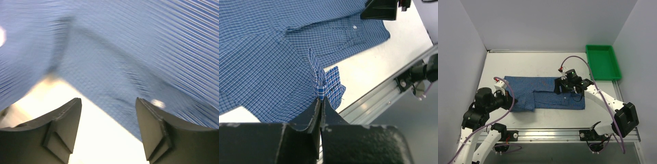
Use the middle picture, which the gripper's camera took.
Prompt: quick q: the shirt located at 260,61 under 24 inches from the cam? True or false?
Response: True

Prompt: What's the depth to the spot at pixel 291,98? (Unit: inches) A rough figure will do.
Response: 14

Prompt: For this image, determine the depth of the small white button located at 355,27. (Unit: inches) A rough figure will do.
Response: 18

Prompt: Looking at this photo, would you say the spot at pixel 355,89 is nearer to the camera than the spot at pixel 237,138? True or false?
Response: False

